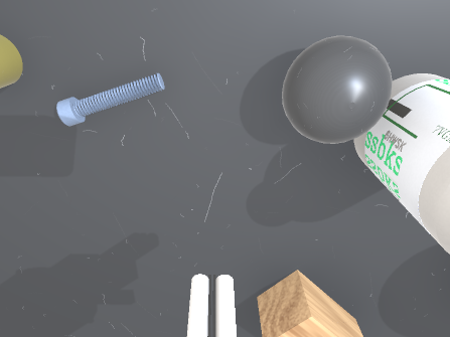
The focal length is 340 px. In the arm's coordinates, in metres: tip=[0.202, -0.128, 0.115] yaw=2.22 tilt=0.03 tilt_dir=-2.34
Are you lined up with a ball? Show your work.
Ball: pixel (336, 90)
Going straight down, the gripper lands at: (213, 198)
Error right in the picture ≈ 0.043 m
Error up in the picture ≈ 0.070 m
Picture right, in the arm's axes = (cos(yaw), sin(yaw)) = (cos(2.22), sin(2.22)) = (-0.605, 0.797)
Picture up, in the arm's axes = (-sin(yaw), cos(yaw)) = (-0.797, -0.605)
Move = error right × picture right + error up × picture up = 0.043 × (-0.605, 0.797) + 0.070 × (-0.797, -0.605) = (-0.082, -0.008) m
Goal = tip + move = (0.202, -0.128) + (-0.082, -0.008) = (0.120, -0.136) m
Length of the move = √((-0.082)² + (-0.008)²) = 0.082 m
Lined up (within 0.02 m)? 0.082 ≥ 0.02, so no
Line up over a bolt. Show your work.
Bolt: pixel (103, 101)
Going straight down, the gripper lands at: (213, 198)
Error right in the picture ≈ -0.053 m
Error up in the picture ≈ 0.058 m
Picture right, in the arm's axes = (cos(yaw), sin(yaw)) = (cos(2.22), sin(2.22)) = (-0.605, 0.797)
Picture up, in the arm's axes = (-sin(yaw), cos(yaw)) = (-0.797, -0.605)
Move = error right × picture right + error up × picture up = -0.053 × (-0.605, 0.797) + 0.058 × (-0.797, -0.605) = (-0.014, -0.077) m
Goal = tip + move = (0.202, -0.128) + (-0.014, -0.077) = (0.188, -0.205) m
Length of the move = √((-0.014)² + (-0.077)²) = 0.078 m
Already lined up (within 0.02 m)? 0.078 ≥ 0.02, so no
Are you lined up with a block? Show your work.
Block: pixel (313, 332)
Going straight down, the gripper lands at: (213, 198)
Error right in the picture ≈ 0.057 m
Error up in the picture ≈ -0.065 m
Picture right, in the arm's axes = (cos(yaw), sin(yaw)) = (cos(2.22), sin(2.22)) = (-0.605, 0.797)
Picture up, in the arm's axes = (-sin(yaw), cos(yaw)) = (-0.797, -0.605)
Move = error right × picture right + error up × picture up = 0.057 × (-0.605, 0.797) + (-0.065) × (-0.797, -0.605) = (0.017, 0.085) m
Goal = tip + move = (0.202, -0.128) + (0.017, 0.085) = (0.219, -0.043) m
Length of the move = √(0.017² + 0.085²) = 0.087 m
Lined up (within 0.02 m)? 0.087 ≥ 0.02, so no
